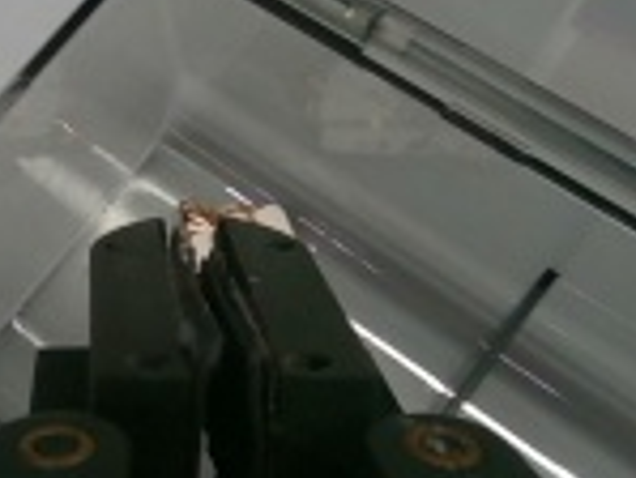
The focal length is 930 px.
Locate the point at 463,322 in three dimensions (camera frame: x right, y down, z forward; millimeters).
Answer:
(20, 12, 142)

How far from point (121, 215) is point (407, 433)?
0.277ft

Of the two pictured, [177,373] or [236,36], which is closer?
[177,373]

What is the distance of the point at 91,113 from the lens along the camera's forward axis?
12.7cm

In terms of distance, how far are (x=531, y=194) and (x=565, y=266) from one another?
0.054ft

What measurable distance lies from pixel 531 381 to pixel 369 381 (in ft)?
0.218

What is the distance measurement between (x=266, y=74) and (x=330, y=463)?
0.067 meters

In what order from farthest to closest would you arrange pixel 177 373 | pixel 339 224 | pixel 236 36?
pixel 339 224
pixel 236 36
pixel 177 373

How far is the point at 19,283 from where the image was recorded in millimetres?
137

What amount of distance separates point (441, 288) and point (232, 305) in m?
0.059

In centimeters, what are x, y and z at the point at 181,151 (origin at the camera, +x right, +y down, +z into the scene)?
(-2.2, -1.4, 15.1)

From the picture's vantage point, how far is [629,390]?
138mm

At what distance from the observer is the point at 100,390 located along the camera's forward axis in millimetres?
75

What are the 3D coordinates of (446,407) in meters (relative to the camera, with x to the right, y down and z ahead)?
(0.017, 0.024, 0.138)

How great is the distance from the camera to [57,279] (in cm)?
14.3

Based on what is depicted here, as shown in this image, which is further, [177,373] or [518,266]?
[518,266]

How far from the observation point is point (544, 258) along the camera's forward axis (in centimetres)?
12.8

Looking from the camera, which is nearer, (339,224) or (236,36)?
(236,36)

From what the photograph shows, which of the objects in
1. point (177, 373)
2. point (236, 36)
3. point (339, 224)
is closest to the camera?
point (177, 373)

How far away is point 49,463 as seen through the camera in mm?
67

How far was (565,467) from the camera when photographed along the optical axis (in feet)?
0.448

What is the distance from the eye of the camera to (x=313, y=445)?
0.077m

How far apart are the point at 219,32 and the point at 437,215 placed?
40 millimetres
